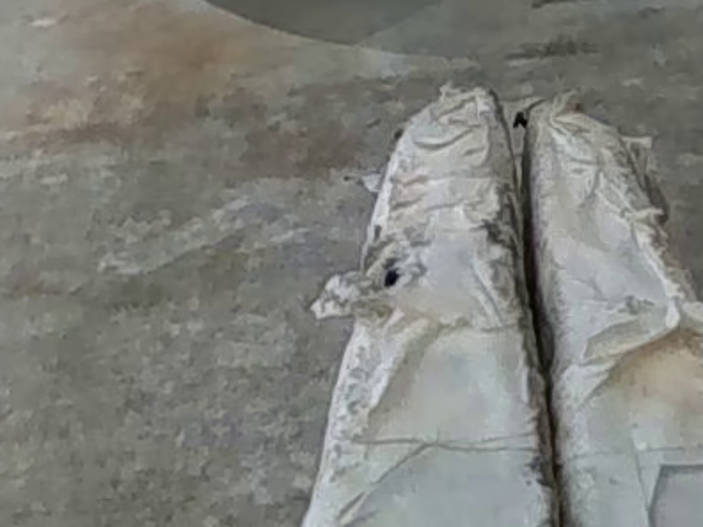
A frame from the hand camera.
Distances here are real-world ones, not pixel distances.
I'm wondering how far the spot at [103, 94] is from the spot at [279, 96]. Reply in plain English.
In the real scene, the spot at [279, 96] and the spot at [103, 94] are separated by 190 millimeters, point to point.
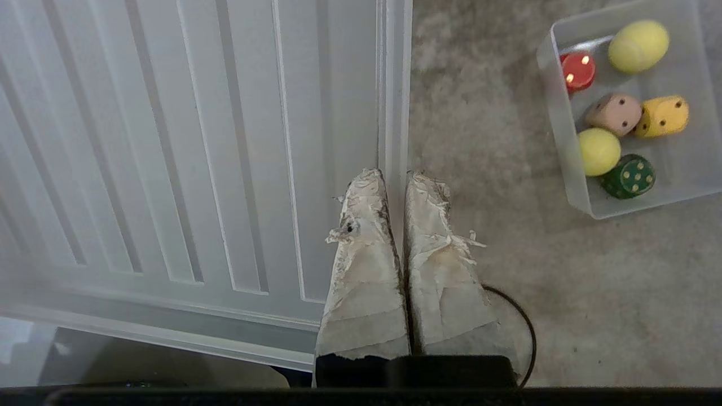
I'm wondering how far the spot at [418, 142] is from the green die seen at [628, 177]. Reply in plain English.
In the real scene, the green die seen at [628, 177] and the spot at [418, 142] are separated by 292 millimeters, point to point.
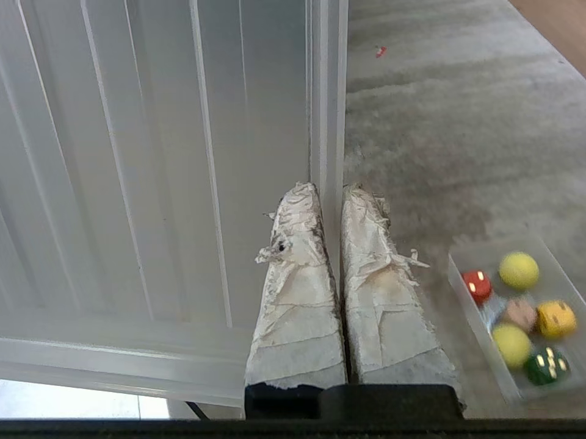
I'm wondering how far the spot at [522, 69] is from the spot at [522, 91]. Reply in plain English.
In the real scene, the spot at [522, 91] and the spot at [522, 69] are separated by 111 millimeters, point to point.
